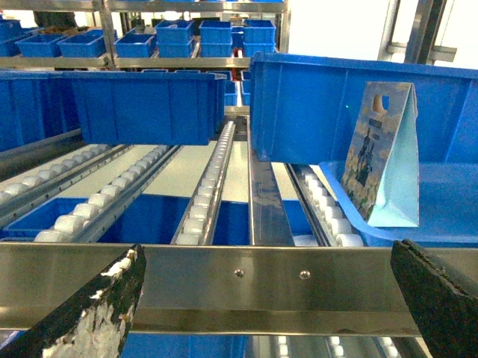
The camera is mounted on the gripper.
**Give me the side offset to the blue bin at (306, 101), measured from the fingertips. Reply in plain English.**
Looks like 3 inches right.

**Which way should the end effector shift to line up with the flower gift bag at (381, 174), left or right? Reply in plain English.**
Easy: right.

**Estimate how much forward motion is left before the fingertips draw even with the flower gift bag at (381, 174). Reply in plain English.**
That'd be 8 inches.

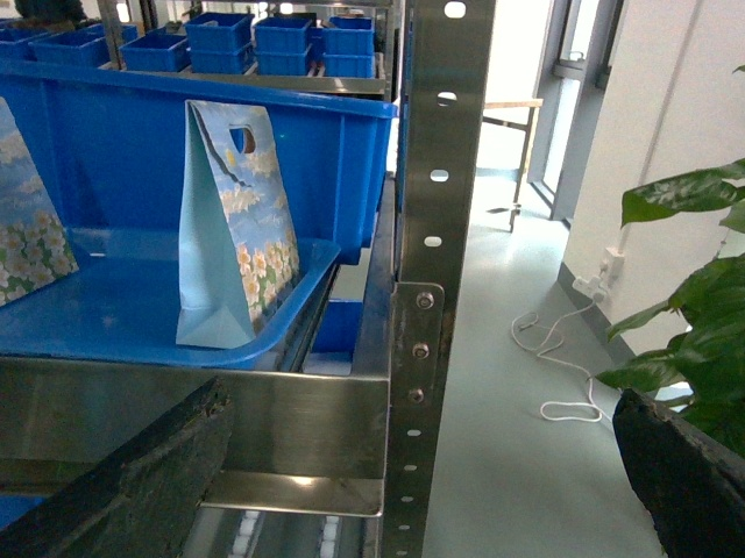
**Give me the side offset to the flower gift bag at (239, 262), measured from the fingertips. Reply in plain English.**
Looks like 4 inches left.

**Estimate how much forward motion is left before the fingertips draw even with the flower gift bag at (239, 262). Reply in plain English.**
That'd be 7 inches.

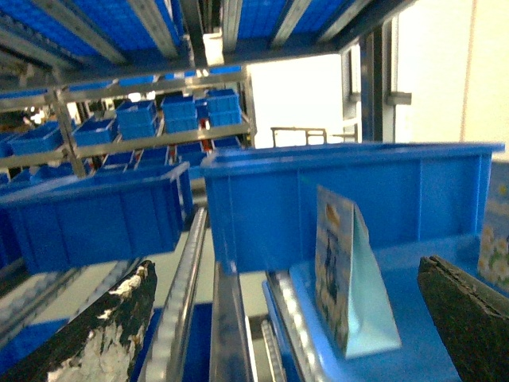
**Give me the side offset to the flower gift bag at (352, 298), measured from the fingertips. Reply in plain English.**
Looks like 3 inches right.

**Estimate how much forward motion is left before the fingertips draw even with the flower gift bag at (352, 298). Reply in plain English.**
That'd be 5 inches.

